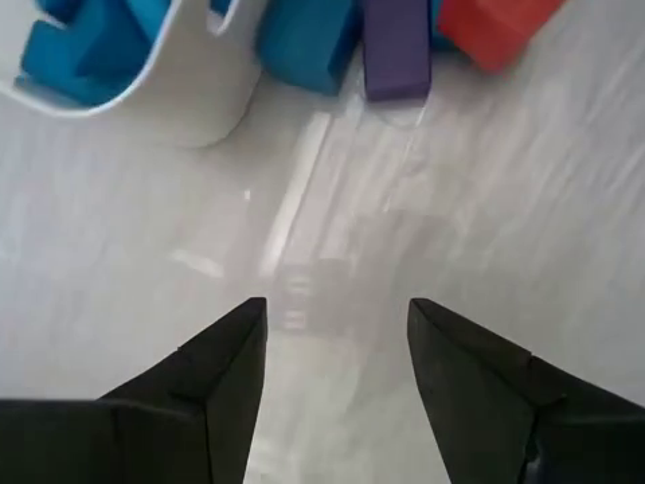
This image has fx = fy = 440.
[INFO] Euclidean distance the spot at pixel column 597, row 92 to the small purple bar at column 395, row 50: 8 cm
[INFO] est. distance the blue block at column 309, row 39 to the red block at column 497, row 27: 6 cm
[INFO] real distance the spot at pixel column 419, row 438 to the spot at pixel column 414, row 144: 12 cm
[INFO] viewer distance to the red block at column 497, row 27: 14 cm
[INFO] distance from camera to the small purple bar at column 395, row 50: 17 cm
[INFO] greater camera distance (the spot at pixel column 297, row 30, the spot at pixel column 515, row 352): the spot at pixel column 297, row 30
